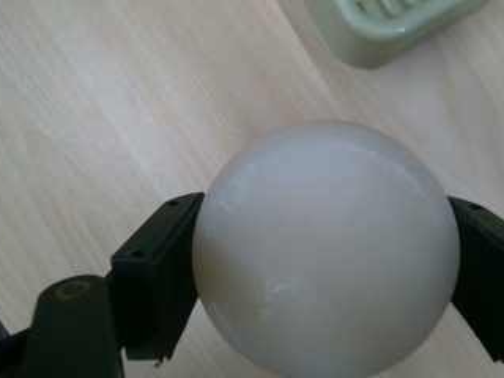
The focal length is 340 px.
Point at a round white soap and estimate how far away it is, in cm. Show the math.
Location: (325, 248)
Edges: (194, 248), (459, 248)
Span in pixels = 459 - 194 = 265 px
True span ≈ 6.1 cm
Depth = focal length · true span / span in pixels = 340 · 6.1 / 265 = 7.8 cm
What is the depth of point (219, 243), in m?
0.078
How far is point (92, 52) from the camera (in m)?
0.166
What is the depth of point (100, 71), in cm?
16.6
